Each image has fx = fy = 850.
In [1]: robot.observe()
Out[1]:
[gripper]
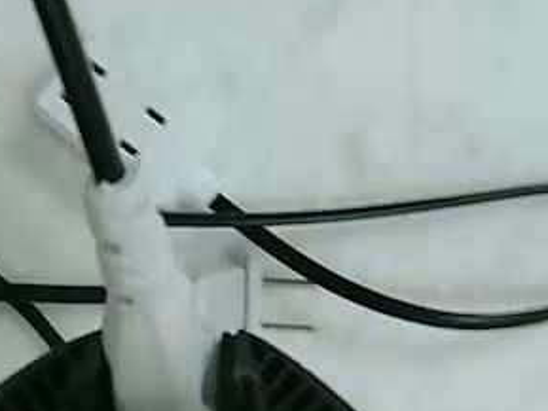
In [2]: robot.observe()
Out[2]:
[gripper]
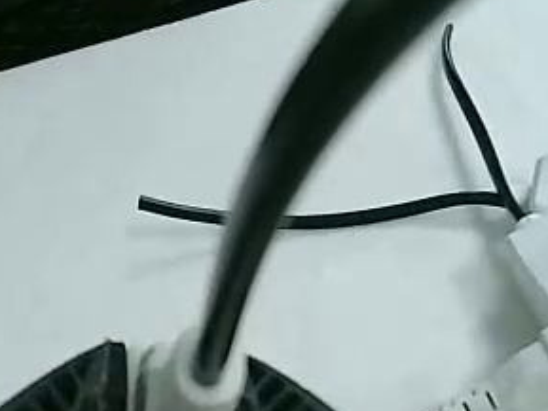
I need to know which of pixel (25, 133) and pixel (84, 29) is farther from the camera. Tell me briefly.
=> Pixel (84, 29) is further away.
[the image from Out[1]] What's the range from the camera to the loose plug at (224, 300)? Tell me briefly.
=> It's 24.4 centimeters away.
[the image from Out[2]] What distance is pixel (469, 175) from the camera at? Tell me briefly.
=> Somewhere near 32.0 centimeters.
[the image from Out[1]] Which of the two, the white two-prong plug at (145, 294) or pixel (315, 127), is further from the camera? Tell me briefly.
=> Pixel (315, 127) is deeper.
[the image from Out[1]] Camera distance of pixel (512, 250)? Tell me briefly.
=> It's about 25.7 centimeters away.
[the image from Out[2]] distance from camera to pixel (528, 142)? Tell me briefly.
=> It's about 32.5 centimeters away.
